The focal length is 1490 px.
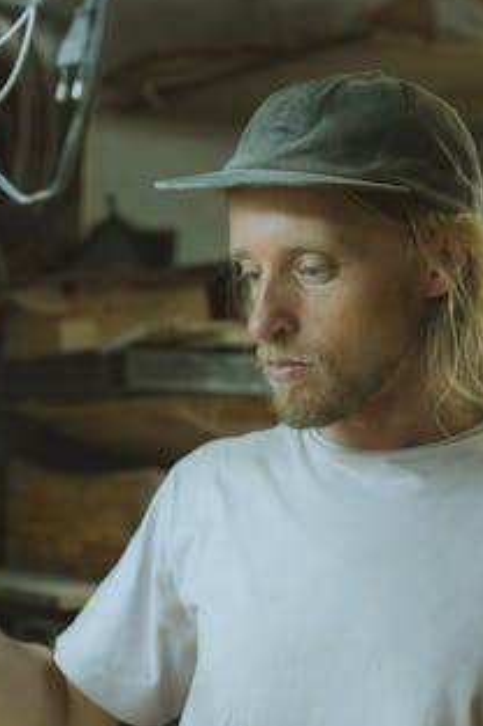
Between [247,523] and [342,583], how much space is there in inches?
5.3

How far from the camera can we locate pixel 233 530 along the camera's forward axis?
1518mm

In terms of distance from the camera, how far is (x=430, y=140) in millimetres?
1497

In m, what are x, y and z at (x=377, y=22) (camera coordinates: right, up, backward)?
(0.28, 0.71, -3.22)

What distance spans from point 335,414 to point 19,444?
1901 mm

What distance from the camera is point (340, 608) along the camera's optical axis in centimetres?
141

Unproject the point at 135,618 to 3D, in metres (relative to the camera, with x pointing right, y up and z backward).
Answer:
(-0.11, -0.27, -1.58)

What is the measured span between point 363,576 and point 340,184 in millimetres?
375

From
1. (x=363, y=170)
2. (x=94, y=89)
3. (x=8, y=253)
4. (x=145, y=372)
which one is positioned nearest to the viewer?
(x=94, y=89)

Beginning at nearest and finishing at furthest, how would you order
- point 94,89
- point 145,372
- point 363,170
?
point 94,89 → point 363,170 → point 145,372

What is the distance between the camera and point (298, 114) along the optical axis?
59.1 inches

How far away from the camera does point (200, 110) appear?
3.80 m

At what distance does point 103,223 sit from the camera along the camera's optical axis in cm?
344

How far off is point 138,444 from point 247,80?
35.0 inches

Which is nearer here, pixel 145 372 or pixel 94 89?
pixel 94 89

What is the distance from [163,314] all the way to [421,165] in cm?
146

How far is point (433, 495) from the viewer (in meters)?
1.45

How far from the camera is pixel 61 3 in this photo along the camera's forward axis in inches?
144

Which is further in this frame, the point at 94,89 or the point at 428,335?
the point at 428,335

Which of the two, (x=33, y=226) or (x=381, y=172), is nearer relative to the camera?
(x=381, y=172)

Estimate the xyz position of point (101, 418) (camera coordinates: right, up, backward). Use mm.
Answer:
(-290, -115, -3073)

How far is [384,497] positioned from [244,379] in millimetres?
1439

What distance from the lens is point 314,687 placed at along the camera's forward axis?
1402 millimetres
